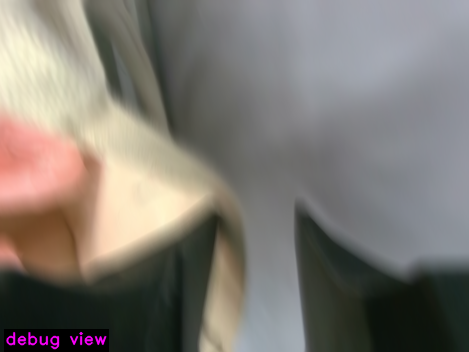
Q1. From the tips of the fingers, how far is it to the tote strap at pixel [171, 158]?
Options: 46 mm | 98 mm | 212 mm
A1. 46 mm

